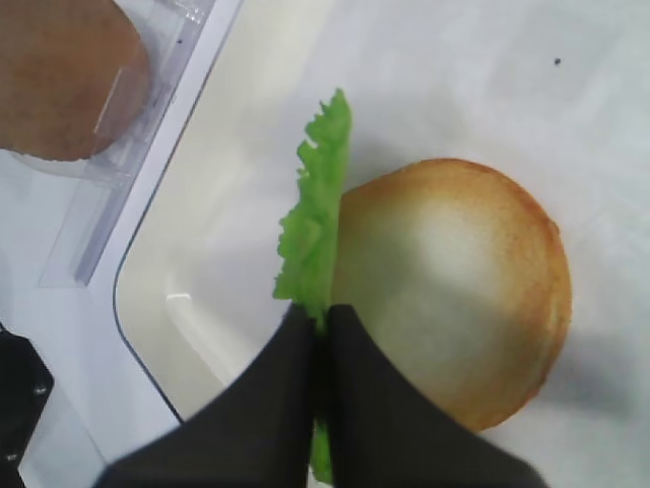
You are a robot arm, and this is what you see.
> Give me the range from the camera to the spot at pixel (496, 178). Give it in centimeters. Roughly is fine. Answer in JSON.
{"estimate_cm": 16}
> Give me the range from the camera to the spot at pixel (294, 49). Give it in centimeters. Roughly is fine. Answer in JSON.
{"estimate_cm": 23}
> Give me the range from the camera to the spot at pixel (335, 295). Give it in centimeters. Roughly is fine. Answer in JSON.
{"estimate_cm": 19}
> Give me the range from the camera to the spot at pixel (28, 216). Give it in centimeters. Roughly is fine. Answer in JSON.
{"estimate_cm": 37}
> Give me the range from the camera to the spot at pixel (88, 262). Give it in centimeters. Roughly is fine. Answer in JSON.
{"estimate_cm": 32}
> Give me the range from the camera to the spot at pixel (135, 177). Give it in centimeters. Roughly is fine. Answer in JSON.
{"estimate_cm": 30}
